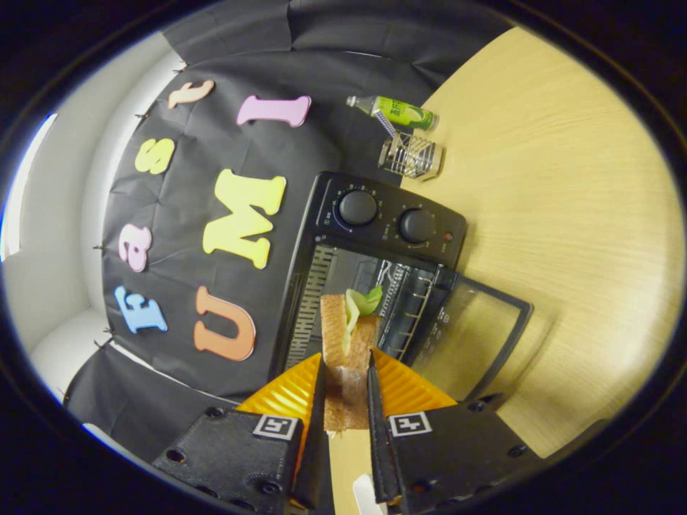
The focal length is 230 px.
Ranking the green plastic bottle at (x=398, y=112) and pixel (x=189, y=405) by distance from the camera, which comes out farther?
pixel (x=189, y=405)
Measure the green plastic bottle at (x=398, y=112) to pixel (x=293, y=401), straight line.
around 550 millimeters
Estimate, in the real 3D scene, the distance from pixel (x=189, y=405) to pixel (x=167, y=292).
around 685 millimeters
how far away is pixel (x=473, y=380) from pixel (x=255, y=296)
around 739 millimeters
